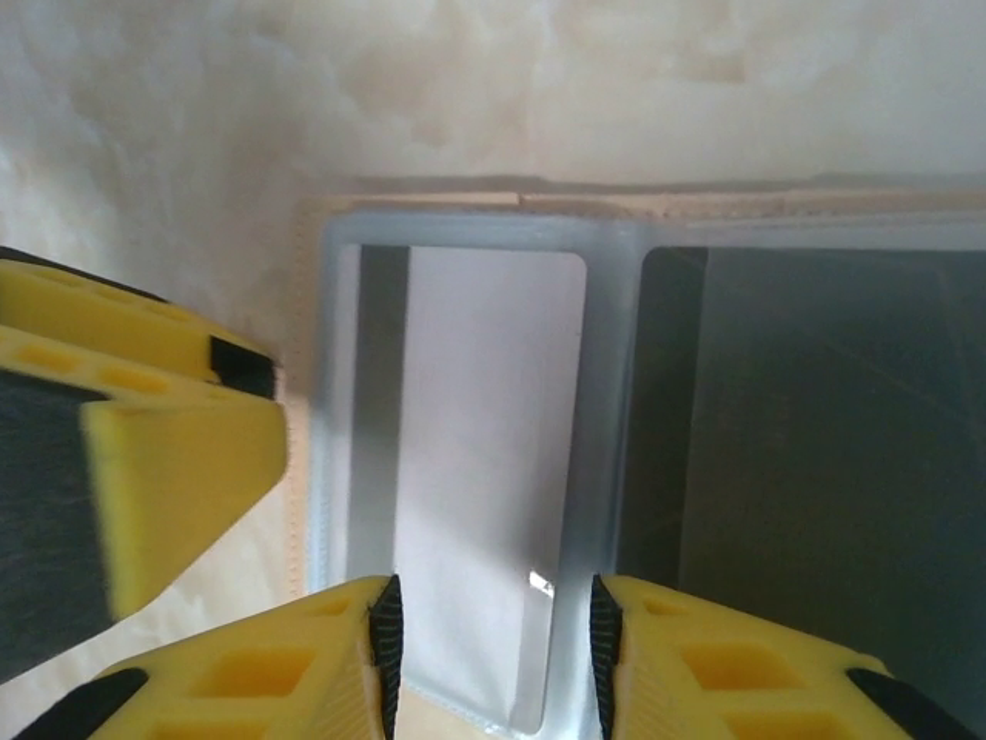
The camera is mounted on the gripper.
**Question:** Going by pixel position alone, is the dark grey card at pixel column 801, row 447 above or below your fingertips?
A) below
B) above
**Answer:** B

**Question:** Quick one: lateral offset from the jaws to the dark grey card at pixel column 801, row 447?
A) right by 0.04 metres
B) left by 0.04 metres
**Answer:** A

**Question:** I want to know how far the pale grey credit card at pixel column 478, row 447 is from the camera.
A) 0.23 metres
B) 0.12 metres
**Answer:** B

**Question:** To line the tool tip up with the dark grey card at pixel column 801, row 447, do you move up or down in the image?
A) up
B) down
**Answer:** A

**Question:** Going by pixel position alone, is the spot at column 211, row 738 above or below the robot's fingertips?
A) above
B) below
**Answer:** B

